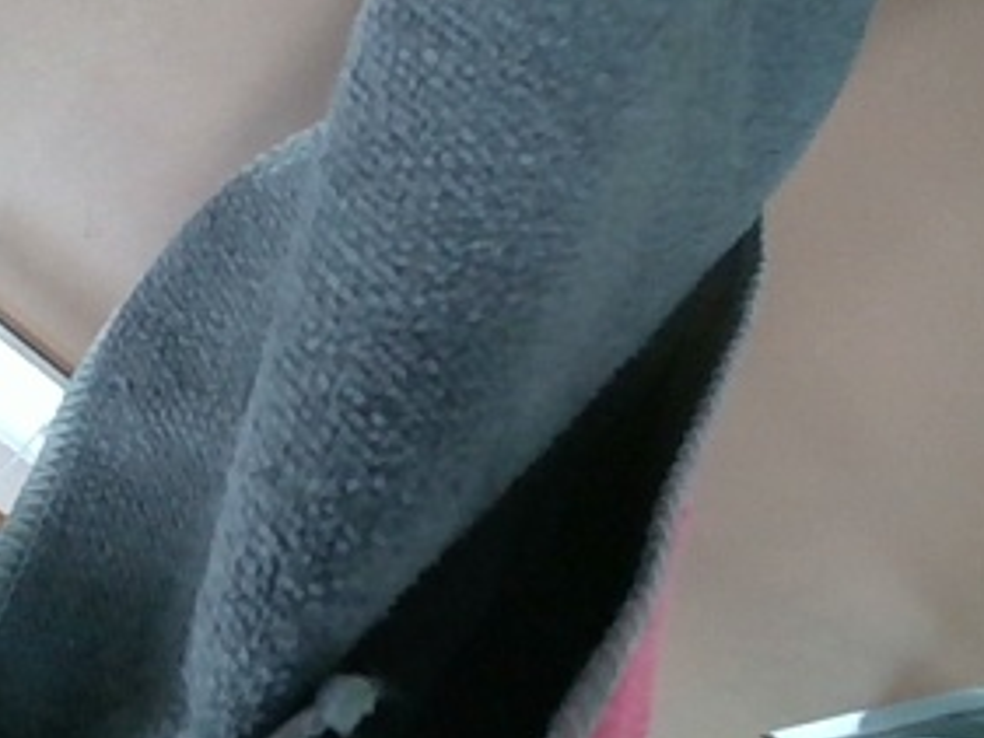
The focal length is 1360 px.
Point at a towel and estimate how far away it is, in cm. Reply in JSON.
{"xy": [351, 498], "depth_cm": 16.0}
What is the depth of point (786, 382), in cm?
61.2
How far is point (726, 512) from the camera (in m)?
0.687
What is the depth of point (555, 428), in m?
0.169
